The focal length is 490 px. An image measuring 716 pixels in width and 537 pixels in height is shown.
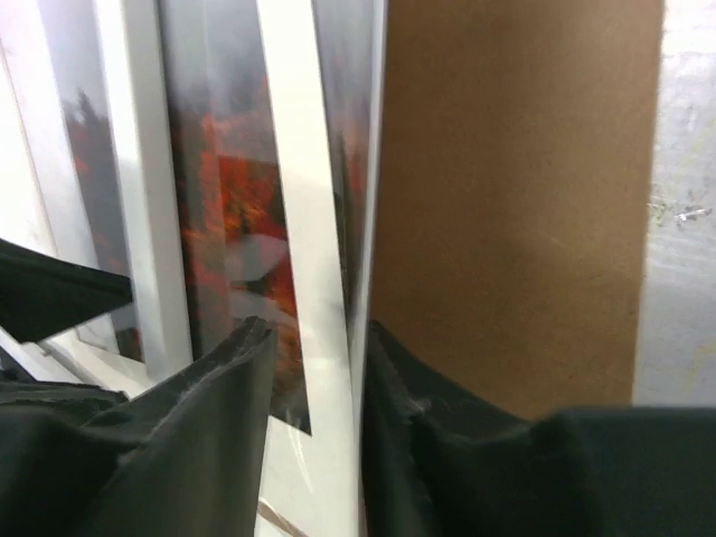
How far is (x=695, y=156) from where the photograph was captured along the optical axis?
106mm

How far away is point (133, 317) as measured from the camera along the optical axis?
10.91 inches

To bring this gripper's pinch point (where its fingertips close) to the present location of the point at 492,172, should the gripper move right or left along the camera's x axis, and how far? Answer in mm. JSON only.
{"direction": "right", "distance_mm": 50}

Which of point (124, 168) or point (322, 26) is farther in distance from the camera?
point (124, 168)

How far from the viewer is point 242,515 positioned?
101 mm

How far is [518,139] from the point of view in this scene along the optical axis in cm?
12.5

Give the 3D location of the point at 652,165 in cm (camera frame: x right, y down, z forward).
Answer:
(6.4, -2.3, 11.0)

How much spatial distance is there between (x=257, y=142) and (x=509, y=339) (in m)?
0.110

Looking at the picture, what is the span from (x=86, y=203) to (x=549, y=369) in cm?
27.2

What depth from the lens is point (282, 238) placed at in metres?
0.182

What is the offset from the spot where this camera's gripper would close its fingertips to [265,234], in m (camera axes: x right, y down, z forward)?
(-0.021, -0.031, 0.038)

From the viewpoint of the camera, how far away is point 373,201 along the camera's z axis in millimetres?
154

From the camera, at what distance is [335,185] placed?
0.158 metres

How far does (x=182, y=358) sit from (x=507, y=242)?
0.172 meters

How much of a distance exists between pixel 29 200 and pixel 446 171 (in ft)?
1.113

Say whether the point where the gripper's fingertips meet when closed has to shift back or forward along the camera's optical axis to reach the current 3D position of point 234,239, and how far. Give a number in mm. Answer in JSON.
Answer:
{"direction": "forward", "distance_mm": 51}

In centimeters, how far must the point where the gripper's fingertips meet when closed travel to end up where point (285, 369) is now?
5.7

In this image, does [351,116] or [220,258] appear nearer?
[351,116]

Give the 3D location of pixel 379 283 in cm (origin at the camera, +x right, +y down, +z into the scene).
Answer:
(0.7, 0.5, 16.3)

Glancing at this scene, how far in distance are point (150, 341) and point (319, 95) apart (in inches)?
5.98

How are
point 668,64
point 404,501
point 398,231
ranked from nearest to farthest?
point 404,501
point 668,64
point 398,231

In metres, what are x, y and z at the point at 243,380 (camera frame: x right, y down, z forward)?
(-0.024, 0.023, 0.100)

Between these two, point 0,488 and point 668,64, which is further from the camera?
point 668,64

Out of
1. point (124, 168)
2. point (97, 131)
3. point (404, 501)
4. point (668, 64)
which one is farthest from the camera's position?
point (97, 131)

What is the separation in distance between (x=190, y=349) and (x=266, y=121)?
0.417 feet

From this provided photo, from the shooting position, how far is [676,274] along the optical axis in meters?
0.113

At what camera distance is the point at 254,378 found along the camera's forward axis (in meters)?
0.114
